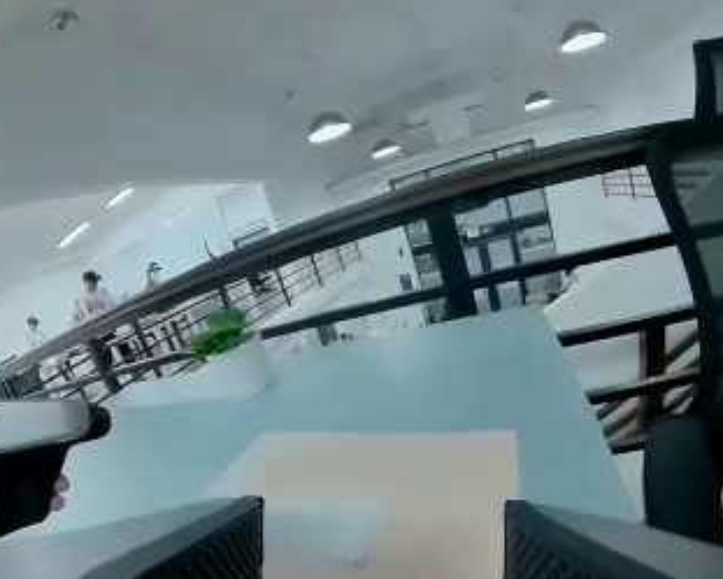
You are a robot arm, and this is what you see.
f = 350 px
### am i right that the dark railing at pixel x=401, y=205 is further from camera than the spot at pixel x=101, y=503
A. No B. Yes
B. Yes

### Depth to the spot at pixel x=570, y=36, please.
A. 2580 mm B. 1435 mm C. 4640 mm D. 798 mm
A. 2580 mm

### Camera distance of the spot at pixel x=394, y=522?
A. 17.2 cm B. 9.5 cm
A. 17.2 cm

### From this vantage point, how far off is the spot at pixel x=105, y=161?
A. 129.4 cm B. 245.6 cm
B. 245.6 cm

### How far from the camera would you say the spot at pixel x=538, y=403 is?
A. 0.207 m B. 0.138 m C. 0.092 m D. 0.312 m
D. 0.312 m

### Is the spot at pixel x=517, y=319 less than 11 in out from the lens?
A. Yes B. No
B. No

